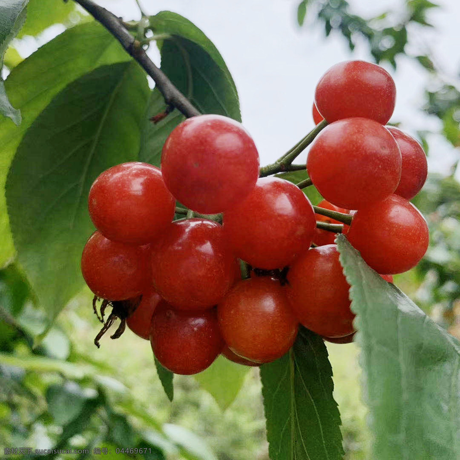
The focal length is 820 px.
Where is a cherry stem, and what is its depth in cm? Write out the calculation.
Location: (292, 152)
Endpoints: (260, 176), (327, 122)
Span in pixels = √((327 − 260)² + (176 − 122)²) = 86 px
True span ≈ 1.8 cm
Distance = focal length × true span / span in pixels = 820 × 1.8 / 86 = 17.2 cm
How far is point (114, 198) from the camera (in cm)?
16.4
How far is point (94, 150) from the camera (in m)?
0.235
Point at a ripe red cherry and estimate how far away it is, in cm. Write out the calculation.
Location: (210, 163)
Endpoints: (197, 117), (223, 211)
Span in pixels = √((223 − 197)² + (211 − 117)²) = 98 px
True span ≈ 1.8 cm
Distance = focal length × true span / span in pixels = 820 × 1.8 / 98 = 15.1 cm
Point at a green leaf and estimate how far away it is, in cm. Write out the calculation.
Location: (71, 173)
Endpoints: (34, 291), (111, 64)
Span in pixels = √((111 − 34)² + (291 − 64)²) = 240 px
True span ≈ 6.5 cm
Distance = focal length × true span / span in pixels = 820 × 6.5 / 240 = 22.2 cm
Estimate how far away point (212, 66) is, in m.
0.216
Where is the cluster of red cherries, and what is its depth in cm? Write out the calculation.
Location: (255, 229)
Endpoints: (95, 309), (421, 149)
Span in pixels = √((421 − 95)² + (309 − 149)²) = 363 px
True span ≈ 7.2 cm
Distance = focal length × true span / span in pixels = 820 × 7.2 / 363 = 16.3 cm
